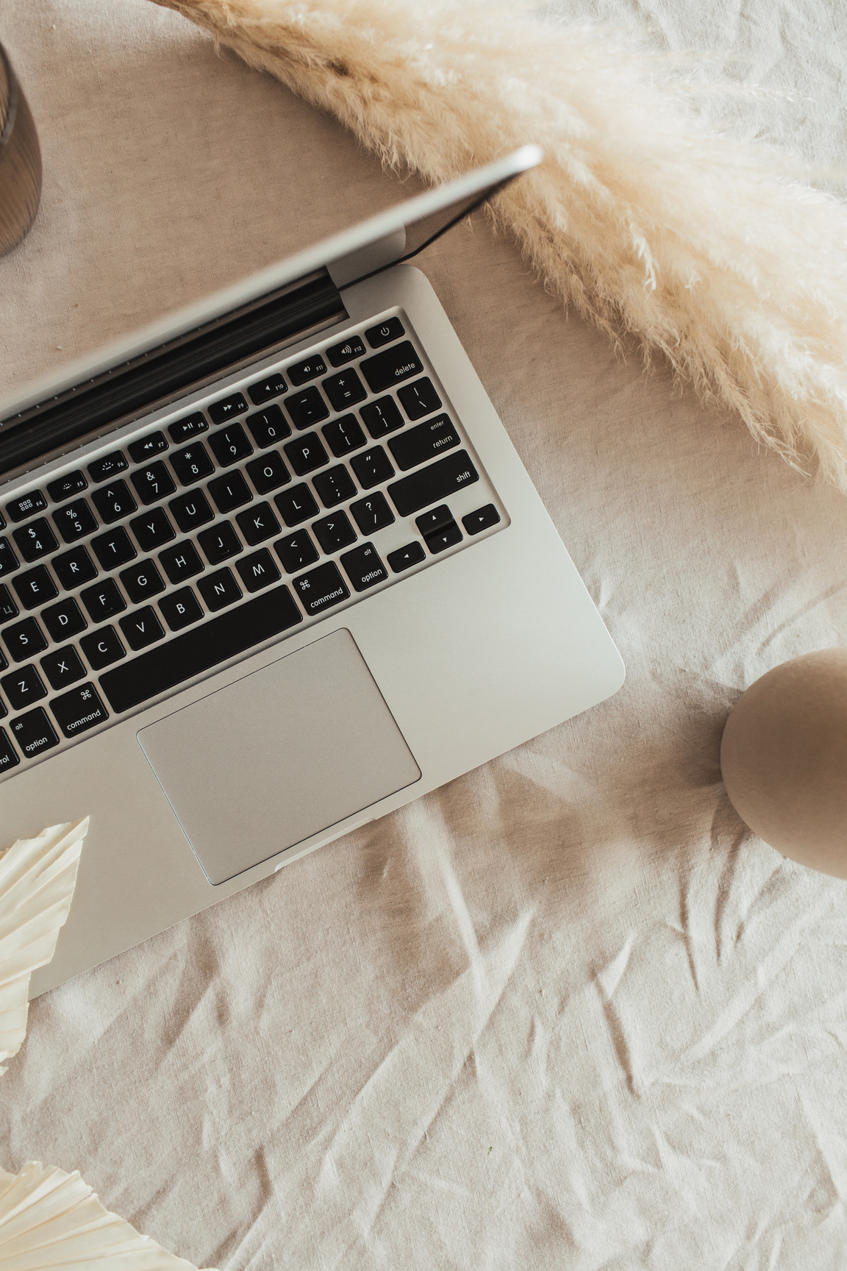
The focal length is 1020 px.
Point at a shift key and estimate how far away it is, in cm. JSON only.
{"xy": [433, 483], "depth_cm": 44.8}
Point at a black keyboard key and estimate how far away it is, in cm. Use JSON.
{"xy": [200, 649], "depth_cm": 44.5}
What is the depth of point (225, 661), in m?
0.447
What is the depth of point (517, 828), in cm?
48.5
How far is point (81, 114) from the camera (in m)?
0.477
